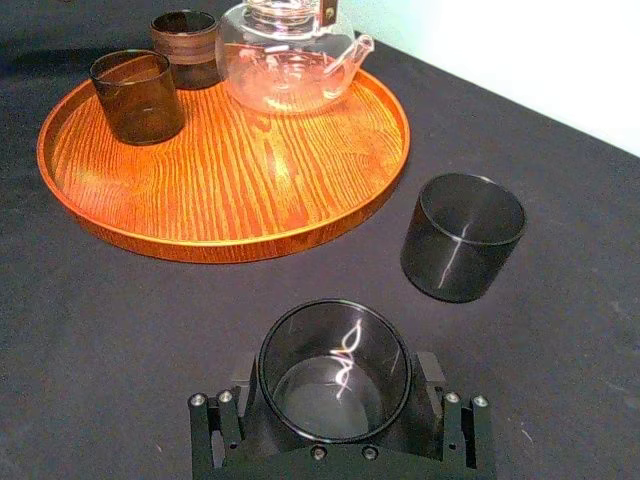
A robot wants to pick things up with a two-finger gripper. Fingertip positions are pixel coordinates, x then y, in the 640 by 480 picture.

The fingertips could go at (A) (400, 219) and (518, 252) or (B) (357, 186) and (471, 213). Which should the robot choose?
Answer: A

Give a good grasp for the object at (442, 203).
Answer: [[397, 212], [525, 262]]

